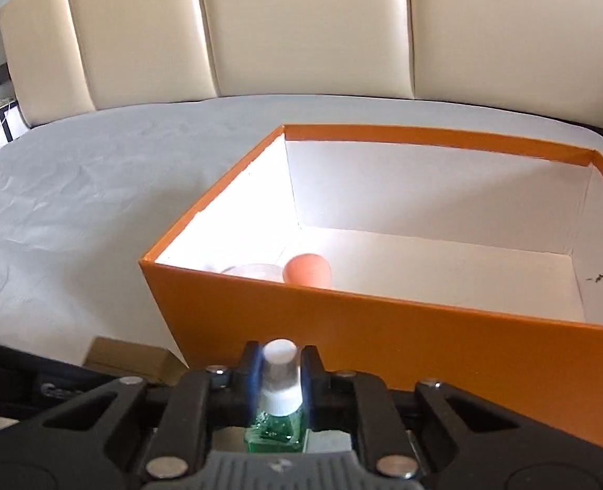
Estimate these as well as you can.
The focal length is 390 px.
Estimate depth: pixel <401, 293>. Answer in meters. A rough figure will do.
about 0.32 meters
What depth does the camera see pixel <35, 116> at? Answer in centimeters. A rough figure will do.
about 118 centimeters
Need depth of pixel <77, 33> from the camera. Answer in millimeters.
about 909 millimeters
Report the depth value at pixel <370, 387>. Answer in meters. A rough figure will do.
about 0.09 meters
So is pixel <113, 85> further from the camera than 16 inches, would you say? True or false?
true
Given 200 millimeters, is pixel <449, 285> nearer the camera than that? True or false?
false
